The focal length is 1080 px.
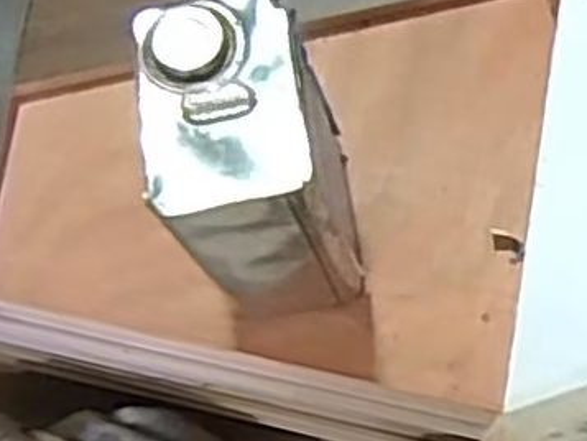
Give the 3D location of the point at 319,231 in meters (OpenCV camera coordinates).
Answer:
(0.018, 0.007, 0.720)

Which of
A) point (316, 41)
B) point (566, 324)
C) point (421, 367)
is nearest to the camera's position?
point (566, 324)

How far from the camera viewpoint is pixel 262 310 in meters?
0.872

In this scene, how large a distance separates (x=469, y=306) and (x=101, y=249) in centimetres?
30.5

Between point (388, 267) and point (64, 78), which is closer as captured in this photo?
point (388, 267)

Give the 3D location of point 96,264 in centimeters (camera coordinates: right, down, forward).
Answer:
(-16.1, 3.5, 90.5)

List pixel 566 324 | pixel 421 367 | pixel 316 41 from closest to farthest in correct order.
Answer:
pixel 566 324
pixel 421 367
pixel 316 41

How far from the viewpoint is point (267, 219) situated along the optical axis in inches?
27.14

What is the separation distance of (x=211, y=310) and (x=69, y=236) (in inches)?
5.33

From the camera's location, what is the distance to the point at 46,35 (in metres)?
1.006

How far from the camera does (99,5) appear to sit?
1.002m

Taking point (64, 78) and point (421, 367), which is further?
point (64, 78)

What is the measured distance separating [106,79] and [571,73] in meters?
0.488

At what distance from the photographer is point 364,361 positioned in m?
0.853

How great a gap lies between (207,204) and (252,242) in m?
0.067

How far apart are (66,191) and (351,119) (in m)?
0.248

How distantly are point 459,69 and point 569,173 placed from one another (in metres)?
0.344

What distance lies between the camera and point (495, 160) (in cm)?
88.7

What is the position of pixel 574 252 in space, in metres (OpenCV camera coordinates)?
(0.154, 0.018, 0.584)

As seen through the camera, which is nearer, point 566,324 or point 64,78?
point 566,324

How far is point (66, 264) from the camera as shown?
90.6 centimetres

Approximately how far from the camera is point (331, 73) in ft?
3.084

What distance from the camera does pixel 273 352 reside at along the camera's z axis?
0.864m
